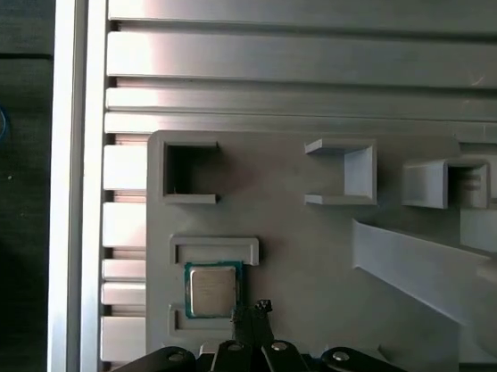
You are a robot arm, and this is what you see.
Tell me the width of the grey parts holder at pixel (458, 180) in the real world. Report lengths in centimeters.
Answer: ~2.9 cm
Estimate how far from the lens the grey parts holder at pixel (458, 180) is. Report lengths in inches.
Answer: ~8.8 in
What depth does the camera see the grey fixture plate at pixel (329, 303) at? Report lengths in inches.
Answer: ~9.6 in
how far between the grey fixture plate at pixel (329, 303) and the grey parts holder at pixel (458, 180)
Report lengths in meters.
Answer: ~0.116 m
